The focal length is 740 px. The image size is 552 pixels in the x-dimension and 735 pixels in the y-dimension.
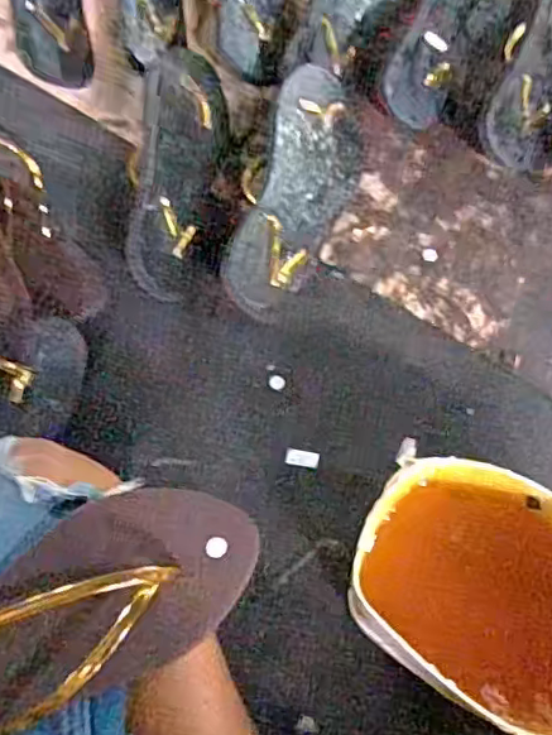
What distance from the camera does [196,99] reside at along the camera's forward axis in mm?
703

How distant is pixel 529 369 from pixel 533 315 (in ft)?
0.17

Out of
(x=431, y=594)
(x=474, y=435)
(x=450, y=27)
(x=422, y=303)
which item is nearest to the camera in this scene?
(x=431, y=594)

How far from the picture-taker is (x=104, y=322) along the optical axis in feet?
2.05

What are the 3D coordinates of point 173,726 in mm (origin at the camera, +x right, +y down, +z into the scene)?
(-60, 210, 426)

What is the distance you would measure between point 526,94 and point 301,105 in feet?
0.67

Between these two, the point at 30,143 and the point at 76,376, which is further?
the point at 30,143

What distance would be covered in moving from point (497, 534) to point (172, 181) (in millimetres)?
399

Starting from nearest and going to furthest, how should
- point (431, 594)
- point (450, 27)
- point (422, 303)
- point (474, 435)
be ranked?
point (431, 594) → point (474, 435) → point (422, 303) → point (450, 27)

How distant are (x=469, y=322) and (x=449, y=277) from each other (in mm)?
47

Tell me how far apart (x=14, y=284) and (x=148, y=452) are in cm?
18.2

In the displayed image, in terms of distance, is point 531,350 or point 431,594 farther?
point 531,350

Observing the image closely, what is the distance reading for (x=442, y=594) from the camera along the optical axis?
0.45m

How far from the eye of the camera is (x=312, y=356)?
61.9 centimetres

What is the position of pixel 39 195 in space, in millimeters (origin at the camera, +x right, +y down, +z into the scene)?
(-204, -149, 677)

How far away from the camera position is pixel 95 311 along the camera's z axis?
0.63m

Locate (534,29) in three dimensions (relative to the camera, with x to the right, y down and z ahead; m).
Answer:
(0.235, -0.305, 0.680)

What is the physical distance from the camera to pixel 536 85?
0.67 metres

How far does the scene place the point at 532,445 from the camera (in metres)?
0.57

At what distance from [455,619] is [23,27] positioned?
69.4cm

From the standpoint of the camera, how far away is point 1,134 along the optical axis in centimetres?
68.8

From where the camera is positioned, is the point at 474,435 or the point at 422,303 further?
the point at 422,303

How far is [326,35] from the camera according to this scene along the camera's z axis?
72.1 centimetres
